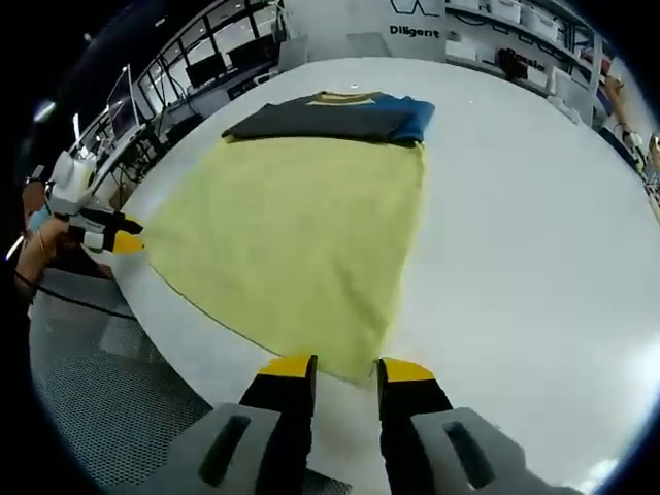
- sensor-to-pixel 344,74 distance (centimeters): 46.7
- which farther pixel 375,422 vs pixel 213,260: pixel 213,260
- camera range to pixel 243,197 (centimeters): 21.5
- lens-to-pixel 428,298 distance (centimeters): 13.4
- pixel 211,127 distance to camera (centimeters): 41.6
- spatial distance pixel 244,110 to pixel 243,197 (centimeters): 39.6
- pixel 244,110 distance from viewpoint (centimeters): 41.8
